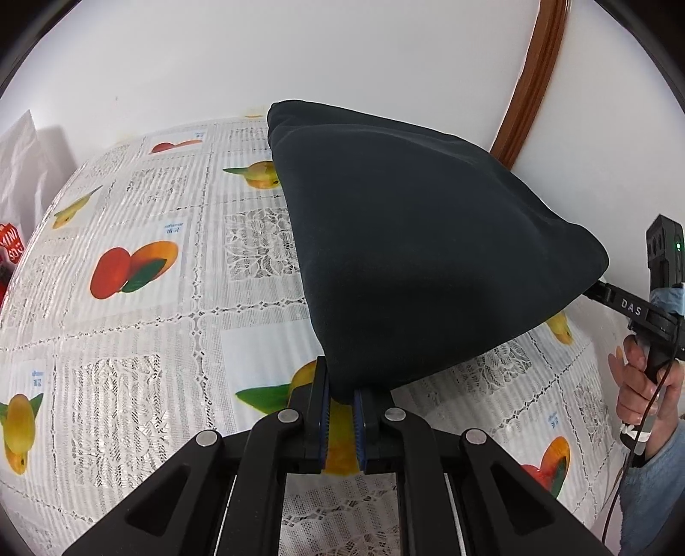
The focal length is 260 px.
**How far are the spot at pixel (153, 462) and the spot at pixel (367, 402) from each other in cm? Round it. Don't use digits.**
eleven centimetres

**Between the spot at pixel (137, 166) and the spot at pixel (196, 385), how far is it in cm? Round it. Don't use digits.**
thirty-two centimetres

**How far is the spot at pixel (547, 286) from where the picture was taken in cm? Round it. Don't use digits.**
fifteen centimetres

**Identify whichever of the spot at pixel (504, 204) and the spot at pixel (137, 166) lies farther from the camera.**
the spot at pixel (137, 166)

